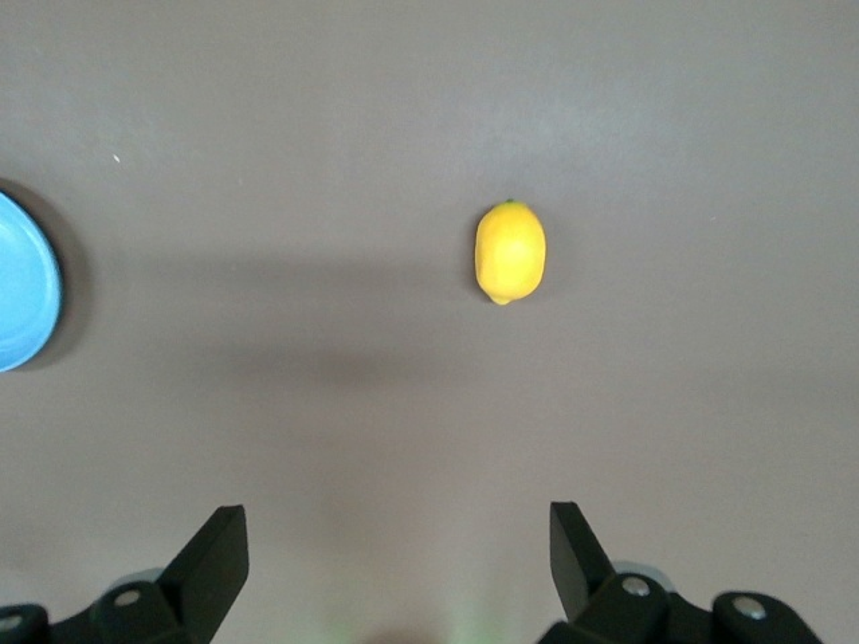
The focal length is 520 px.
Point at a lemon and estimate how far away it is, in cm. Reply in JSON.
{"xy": [512, 238], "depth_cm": 43.3}
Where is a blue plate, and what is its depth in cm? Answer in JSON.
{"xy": [31, 285], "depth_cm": 50.7}
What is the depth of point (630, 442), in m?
0.541
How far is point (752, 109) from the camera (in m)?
0.454
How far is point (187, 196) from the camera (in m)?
0.492
